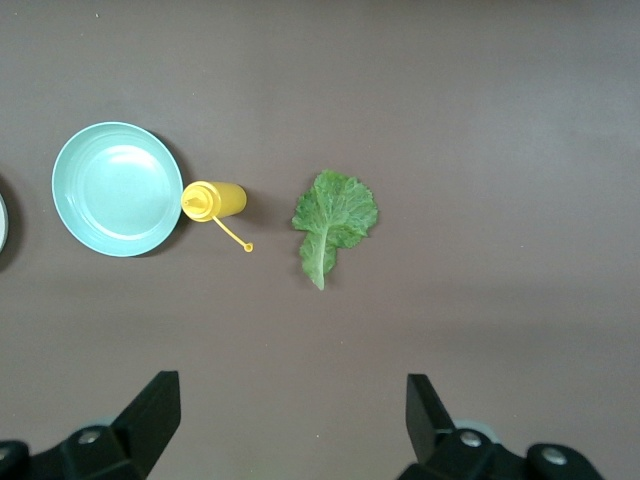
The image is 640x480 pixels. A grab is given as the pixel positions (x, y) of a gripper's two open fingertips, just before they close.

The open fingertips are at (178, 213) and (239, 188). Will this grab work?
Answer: Yes

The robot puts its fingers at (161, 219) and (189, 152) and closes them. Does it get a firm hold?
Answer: No

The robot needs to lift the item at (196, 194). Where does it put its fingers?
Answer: [[195, 233], [221, 166]]

